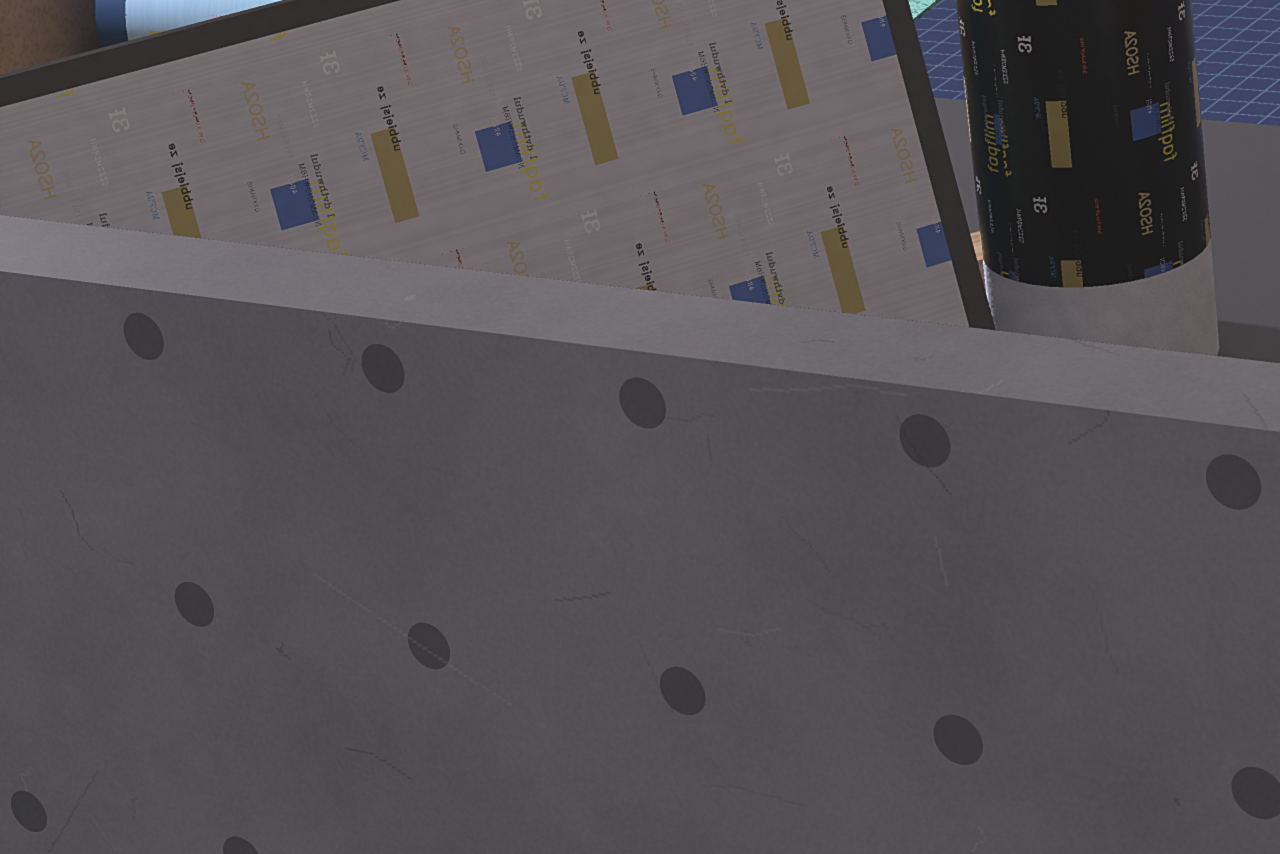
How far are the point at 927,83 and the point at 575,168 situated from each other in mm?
122

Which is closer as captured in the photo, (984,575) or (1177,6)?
(984,575)

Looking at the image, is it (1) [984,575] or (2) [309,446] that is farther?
(2) [309,446]

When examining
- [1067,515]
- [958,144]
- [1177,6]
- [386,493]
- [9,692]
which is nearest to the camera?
[1067,515]

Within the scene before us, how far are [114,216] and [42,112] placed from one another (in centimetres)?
3.6

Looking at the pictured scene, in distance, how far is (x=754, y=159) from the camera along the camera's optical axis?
50.20 inches

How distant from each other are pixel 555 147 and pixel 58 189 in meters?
0.15

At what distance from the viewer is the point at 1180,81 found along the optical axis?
1339mm

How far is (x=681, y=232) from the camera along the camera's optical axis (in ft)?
4.15

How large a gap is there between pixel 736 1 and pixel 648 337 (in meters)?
0.70

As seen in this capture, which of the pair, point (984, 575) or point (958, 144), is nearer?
point (984, 575)

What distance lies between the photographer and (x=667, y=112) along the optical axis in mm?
1264

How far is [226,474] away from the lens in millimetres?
630

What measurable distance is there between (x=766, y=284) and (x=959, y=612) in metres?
0.72

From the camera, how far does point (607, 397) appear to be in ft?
1.91

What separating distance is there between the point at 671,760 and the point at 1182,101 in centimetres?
77.3

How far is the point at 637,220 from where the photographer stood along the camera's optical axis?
1.26 metres

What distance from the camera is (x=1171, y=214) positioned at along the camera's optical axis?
134.9 centimetres

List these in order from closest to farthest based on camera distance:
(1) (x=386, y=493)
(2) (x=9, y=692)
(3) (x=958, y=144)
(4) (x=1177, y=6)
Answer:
(1) (x=386, y=493)
(2) (x=9, y=692)
(4) (x=1177, y=6)
(3) (x=958, y=144)

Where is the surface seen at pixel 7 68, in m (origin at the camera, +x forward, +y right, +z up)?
(1.731, -0.264, 0.149)

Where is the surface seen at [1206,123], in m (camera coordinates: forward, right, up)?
(1.597, 0.218, 0.117)

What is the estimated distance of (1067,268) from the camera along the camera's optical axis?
1350 millimetres

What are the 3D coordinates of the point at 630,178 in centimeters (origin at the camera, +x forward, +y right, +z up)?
(125.9, -0.3, 7.5)
